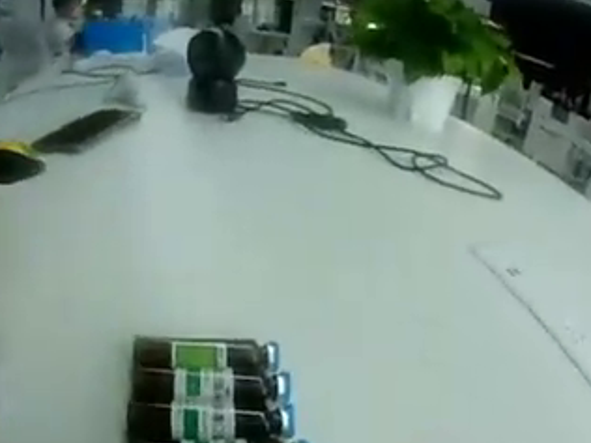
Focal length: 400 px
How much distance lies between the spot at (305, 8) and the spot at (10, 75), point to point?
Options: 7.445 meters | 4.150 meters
4.150 meters
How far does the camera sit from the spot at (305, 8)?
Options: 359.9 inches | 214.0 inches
214.0 inches
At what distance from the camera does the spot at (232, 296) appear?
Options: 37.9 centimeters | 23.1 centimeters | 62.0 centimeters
23.1 centimeters
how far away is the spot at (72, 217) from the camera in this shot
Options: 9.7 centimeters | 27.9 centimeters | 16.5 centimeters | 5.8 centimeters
27.9 centimeters
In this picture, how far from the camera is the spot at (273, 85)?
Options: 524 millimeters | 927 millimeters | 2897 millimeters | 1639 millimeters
927 millimeters
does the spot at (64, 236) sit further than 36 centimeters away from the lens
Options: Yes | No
No
